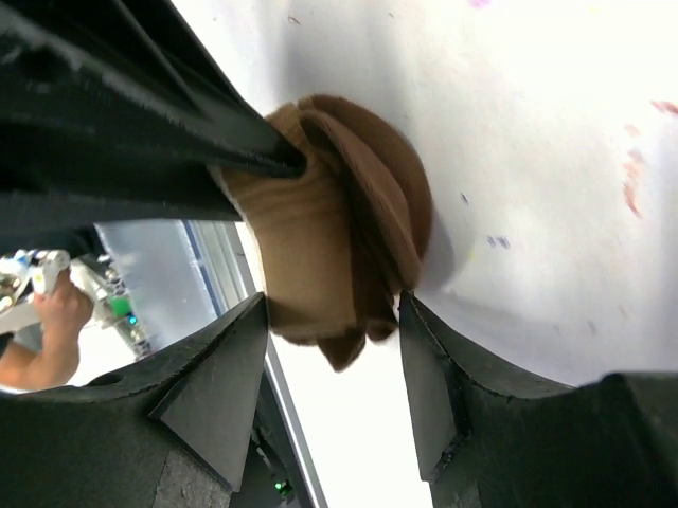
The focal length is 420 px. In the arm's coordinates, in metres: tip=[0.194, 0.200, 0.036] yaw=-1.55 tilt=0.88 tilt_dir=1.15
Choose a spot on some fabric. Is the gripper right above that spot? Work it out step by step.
Fabric: at (342, 232)
Where the gripper would land: (332, 303)
Gap right in the picture: about 0.000 m
Gap up in the picture: about 0.027 m
Picture right, in the arm's axes = (cos(yaw), sin(yaw)) = (cos(-1.55), sin(-1.55)) = (0.021, -1.000)
Picture up, in the arm's axes = (-sin(yaw), cos(yaw)) = (1.000, 0.021)
Move = gap right * picture right + gap up * picture up = 0.000 * (0.021, -1.000) + 0.027 * (1.000, 0.021) = (0.027, 0.001) m
Target = tip + move = (0.194, 0.200) + (0.027, 0.001) = (0.221, 0.201) m
Length of the move = sqrt(0.027^2 + 0.001^2) = 0.027 m
Lined up (within 0.02 m)? 0.027 >= 0.02, so no
